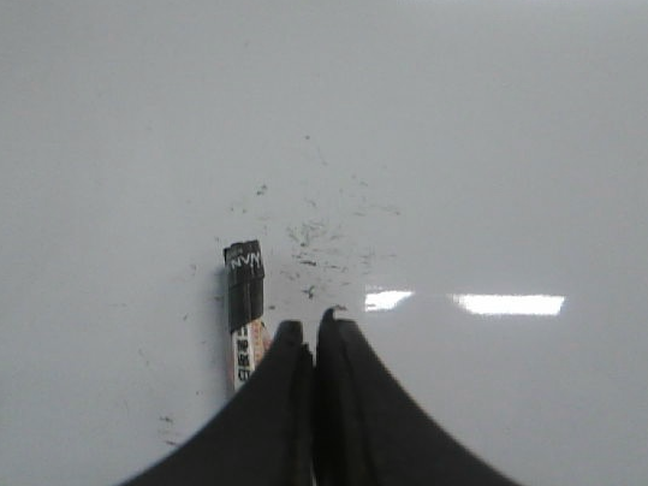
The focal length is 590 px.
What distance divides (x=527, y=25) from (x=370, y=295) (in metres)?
0.19

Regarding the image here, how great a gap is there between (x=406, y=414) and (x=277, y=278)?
254 mm

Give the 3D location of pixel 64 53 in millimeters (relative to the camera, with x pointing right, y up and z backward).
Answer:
(-158, 115, -358)

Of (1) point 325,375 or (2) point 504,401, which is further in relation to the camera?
(2) point 504,401

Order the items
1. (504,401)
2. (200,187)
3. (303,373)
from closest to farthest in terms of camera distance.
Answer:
(303,373)
(504,401)
(200,187)

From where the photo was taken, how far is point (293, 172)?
0.35 metres

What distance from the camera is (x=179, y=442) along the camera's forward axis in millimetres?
322

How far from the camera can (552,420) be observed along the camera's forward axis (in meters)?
0.32

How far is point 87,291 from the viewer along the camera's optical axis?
0.34m

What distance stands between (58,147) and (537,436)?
31.6cm

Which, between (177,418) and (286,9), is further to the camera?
(286,9)

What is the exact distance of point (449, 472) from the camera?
70mm

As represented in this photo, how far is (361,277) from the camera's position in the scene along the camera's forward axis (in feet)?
1.10

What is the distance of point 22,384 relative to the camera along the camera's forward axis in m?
0.33

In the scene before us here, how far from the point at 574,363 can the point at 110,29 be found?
33.3cm

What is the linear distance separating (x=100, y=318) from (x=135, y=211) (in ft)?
0.21

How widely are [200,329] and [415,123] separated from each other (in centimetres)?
17.3

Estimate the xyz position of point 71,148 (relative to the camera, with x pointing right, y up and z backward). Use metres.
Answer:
(-0.150, 0.056, -0.350)

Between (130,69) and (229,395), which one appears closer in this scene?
(229,395)

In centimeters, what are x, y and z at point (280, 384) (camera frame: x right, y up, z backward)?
(-0.7, -2.3, -9.6)

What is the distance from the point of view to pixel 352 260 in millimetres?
338

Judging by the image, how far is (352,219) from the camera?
1.121ft

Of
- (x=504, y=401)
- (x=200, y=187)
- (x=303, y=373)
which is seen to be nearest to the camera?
(x=303, y=373)
